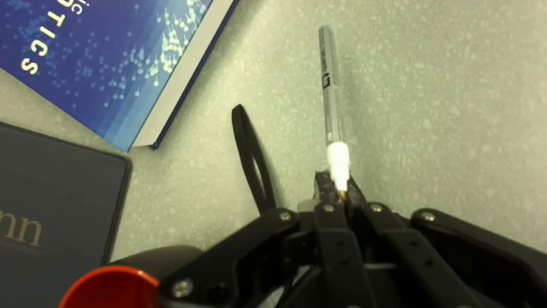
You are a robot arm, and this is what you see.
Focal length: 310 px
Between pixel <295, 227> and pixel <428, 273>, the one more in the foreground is pixel <428, 273>.
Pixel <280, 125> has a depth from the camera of 26.0 cm.
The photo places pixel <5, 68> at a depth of 26.6 cm.
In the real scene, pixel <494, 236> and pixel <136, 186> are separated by 26.4 cm, point to point.
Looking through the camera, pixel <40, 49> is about 26.0 cm away.
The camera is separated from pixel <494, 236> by 10.7 cm.
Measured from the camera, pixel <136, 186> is 28.1 cm away.
